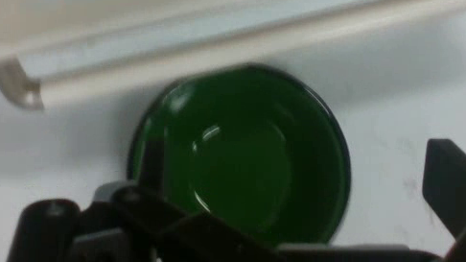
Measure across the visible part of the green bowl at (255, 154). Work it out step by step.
Actual span ≈ 16.2 cm
Edge pixels: (151, 107), (348, 190)
Apparent span = √((348 - 151)² + (190 - 107)²) = 214 px
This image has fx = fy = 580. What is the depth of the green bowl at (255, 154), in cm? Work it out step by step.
Distance = focal length · actual span / apparent span = 580 · 16.2 / 214 = 43.9 cm
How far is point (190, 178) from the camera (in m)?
0.467
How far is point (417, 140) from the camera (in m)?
0.470
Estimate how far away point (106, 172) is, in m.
0.481
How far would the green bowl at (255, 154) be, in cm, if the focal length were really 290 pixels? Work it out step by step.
Distance = focal length · actual span / apparent span = 290 · 16.2 / 214 = 22.0 cm
